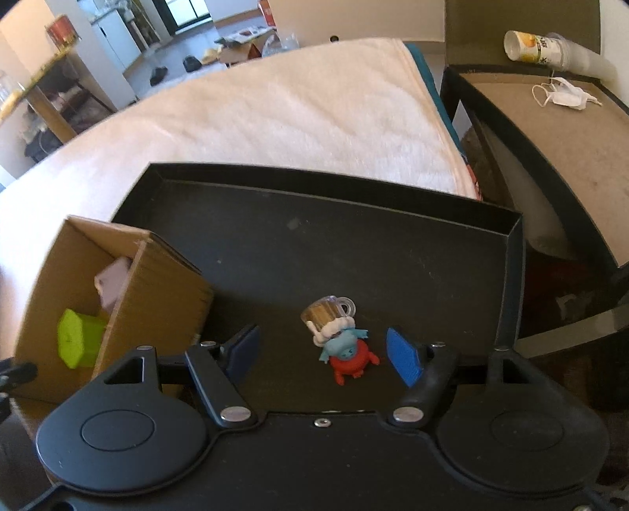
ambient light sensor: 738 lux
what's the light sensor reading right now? the ambient light sensor reads 738 lux.
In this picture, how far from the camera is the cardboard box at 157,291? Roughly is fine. 0.18 m.
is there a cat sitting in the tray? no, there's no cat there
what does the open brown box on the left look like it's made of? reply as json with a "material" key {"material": "cardboard"}
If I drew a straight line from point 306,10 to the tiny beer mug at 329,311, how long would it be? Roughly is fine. 1.47 m.
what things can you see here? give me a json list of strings ["black tray", "cardboard box", "small toy mug", "blue and red toy figure", "green object", "face mask", "paper cup", "pale cloth", "black gripper"]
